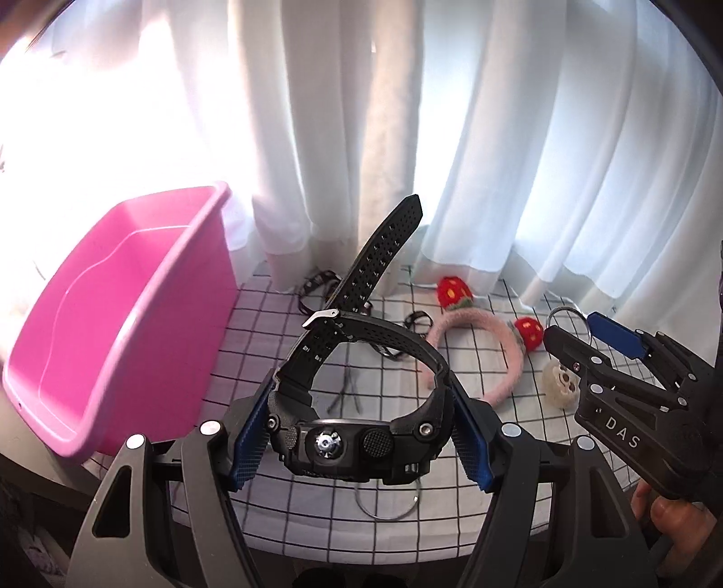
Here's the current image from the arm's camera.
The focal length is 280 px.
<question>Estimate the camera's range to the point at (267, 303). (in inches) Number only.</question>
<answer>16.6</answer>
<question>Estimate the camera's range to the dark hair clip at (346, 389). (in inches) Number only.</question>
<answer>13.3</answer>
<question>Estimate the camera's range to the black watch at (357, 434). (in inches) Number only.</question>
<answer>2.9</answer>
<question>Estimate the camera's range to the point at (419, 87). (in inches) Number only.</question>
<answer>8.4</answer>
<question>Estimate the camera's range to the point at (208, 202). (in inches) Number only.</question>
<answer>10.7</answer>
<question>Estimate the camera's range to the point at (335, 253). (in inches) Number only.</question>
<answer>17.2</answer>
